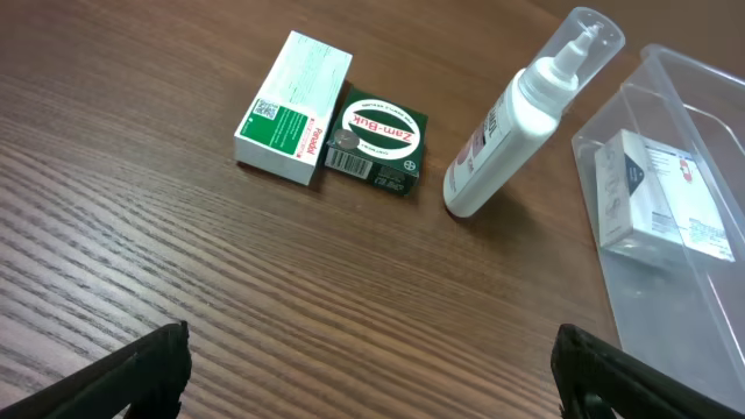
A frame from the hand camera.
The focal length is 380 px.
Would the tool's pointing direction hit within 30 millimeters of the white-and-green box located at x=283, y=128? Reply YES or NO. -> NO
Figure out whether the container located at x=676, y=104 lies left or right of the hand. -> Right
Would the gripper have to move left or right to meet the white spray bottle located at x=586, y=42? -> Right
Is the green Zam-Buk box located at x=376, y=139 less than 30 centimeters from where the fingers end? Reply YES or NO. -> YES
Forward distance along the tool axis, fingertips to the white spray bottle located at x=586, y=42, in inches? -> About 4.9 inches
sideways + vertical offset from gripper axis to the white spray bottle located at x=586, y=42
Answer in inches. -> 4.0 inches right, 2.6 inches up
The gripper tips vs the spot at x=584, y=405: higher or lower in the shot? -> Higher
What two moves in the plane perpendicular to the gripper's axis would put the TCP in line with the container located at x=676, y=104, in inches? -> 8.2 inches right, 1.0 inches up
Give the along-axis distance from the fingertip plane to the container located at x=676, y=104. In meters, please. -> About 0.192 meters
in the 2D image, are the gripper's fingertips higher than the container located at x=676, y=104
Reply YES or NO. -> NO
